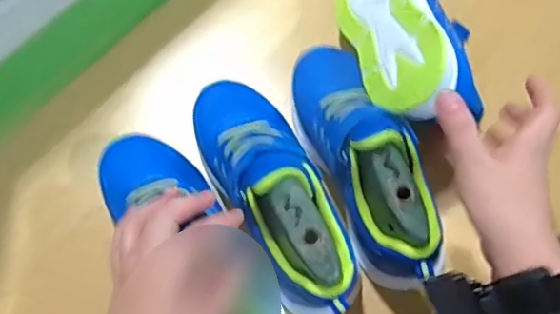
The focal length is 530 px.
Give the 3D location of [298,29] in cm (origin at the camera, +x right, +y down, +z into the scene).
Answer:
(2.0, -14.1, 58.7)

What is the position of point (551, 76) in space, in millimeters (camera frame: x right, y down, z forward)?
(287, -85, 562)

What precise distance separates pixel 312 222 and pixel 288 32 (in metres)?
0.263

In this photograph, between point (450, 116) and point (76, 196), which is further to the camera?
point (76, 196)

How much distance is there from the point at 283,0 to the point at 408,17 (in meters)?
0.175

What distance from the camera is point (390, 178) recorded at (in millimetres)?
413

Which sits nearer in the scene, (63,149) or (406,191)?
(406,191)

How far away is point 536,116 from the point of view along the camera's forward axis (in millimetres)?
403

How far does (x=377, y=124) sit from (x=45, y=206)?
1.072 feet

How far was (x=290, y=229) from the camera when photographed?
403mm

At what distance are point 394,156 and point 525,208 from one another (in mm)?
102

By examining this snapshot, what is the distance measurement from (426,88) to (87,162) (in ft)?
1.088

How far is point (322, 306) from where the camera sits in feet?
1.442

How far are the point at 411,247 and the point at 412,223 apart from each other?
19mm

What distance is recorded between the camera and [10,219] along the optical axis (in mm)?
516

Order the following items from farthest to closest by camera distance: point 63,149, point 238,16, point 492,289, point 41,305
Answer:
1. point 238,16
2. point 63,149
3. point 41,305
4. point 492,289

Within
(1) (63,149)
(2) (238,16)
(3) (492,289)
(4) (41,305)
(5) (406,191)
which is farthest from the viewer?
(2) (238,16)

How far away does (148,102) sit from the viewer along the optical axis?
554 mm

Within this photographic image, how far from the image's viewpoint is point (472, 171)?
38.1 cm

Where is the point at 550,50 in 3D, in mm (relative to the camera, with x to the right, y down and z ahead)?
(293, -115, 576)

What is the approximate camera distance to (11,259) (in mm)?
502

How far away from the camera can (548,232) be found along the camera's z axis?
35.4 cm

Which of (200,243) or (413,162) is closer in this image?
(200,243)
